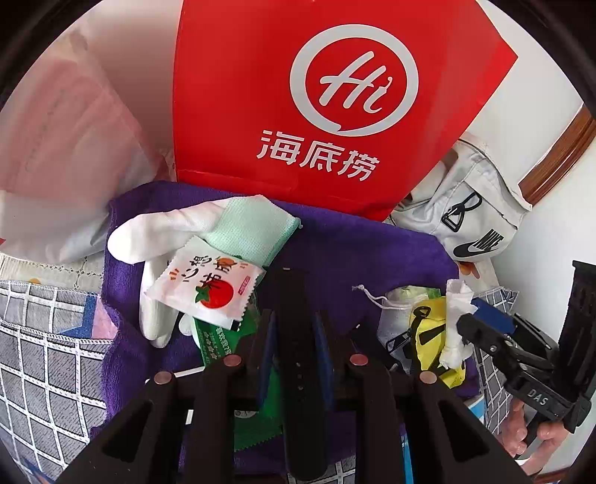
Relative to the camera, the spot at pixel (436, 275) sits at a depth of 24.6 centimetres.
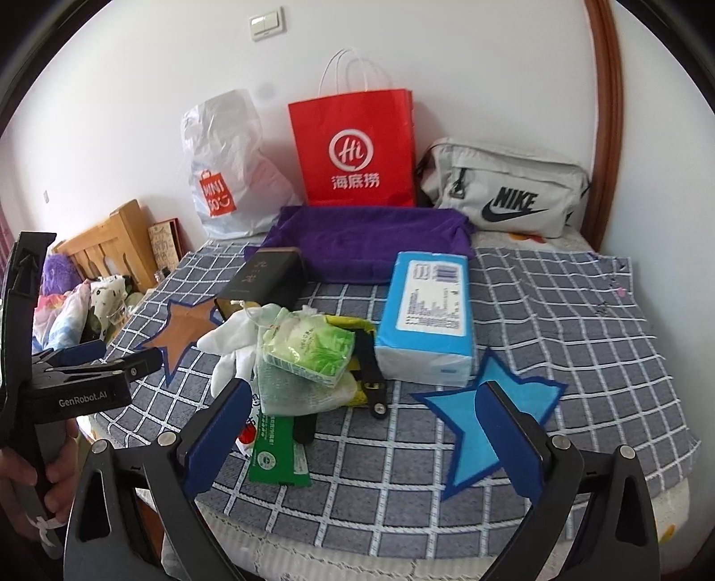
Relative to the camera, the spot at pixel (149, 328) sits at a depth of 36.6 centimetres.
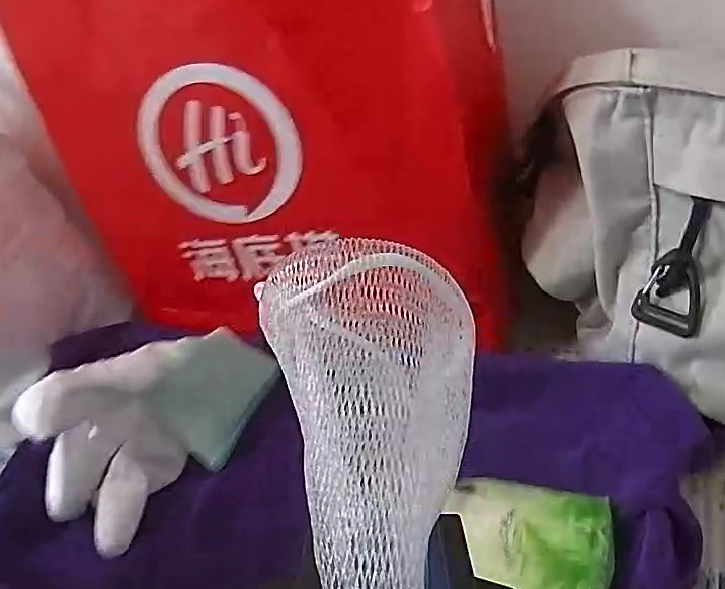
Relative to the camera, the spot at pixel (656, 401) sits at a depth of 25.6 centimetres.
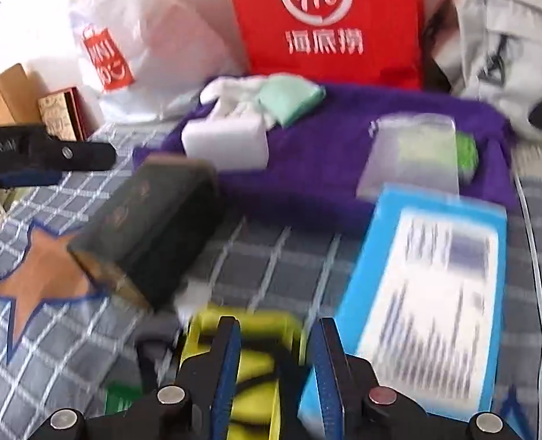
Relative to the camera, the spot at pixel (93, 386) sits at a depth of 21.9 centimetres.
